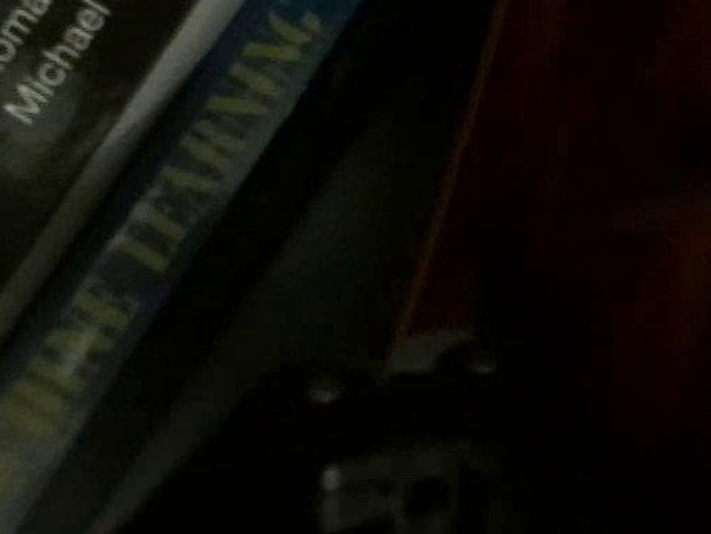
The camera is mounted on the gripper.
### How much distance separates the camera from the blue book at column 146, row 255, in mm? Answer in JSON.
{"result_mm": 205}

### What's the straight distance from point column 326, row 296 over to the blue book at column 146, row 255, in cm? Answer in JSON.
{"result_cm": 15.3}

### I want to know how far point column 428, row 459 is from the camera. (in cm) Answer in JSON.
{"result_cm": 11.7}

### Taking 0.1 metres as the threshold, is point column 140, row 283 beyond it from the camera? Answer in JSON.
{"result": true}

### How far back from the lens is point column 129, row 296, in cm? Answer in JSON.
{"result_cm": 20.5}

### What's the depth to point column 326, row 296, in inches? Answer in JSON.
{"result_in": 14.0}

